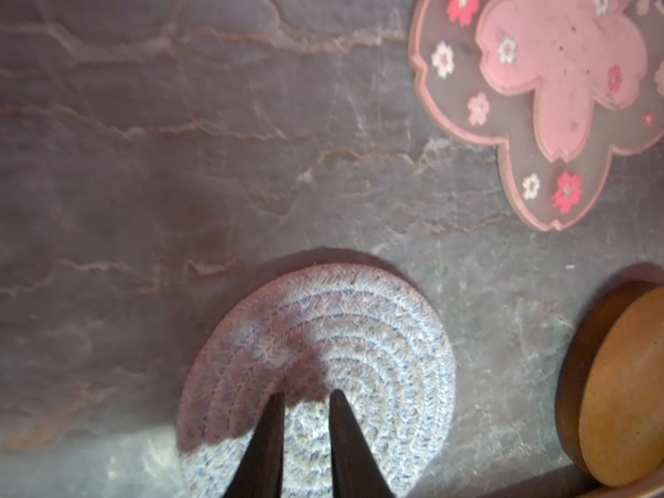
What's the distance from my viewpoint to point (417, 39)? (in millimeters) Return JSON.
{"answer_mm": 103}

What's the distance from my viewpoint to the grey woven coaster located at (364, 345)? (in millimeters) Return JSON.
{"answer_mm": 107}

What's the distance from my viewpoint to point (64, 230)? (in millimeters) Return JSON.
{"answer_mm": 72}

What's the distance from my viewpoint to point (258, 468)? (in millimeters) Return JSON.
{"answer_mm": 63}

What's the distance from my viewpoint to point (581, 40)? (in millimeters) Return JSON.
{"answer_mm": 134}

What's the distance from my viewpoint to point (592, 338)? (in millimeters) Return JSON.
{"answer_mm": 155}

